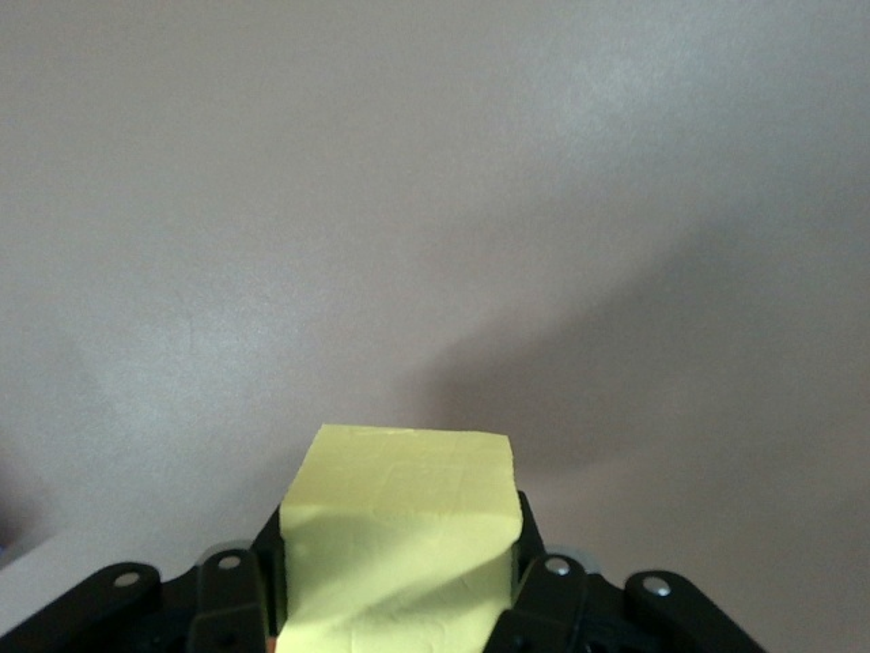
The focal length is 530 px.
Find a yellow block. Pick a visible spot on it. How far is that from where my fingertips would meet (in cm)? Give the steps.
Where the fingertips would meet: pixel (406, 531), depth ≈ 16.4 cm
Yellow block: pixel (403, 520), depth ≈ 12.5 cm
Forward = object depth − fingertip depth = 12.5 − 16.4 = -3.9 cm
Right of the fingertips ≈ 0.2 cm
Down from the fingertips ≈ -1.7 cm
Distance = √(forward² + right² + down²) = √((-3.9)² + 0.2² + (-1.7)²) = 4.3 cm
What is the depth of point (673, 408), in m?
0.258
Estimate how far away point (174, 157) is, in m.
0.242
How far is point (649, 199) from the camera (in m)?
0.247
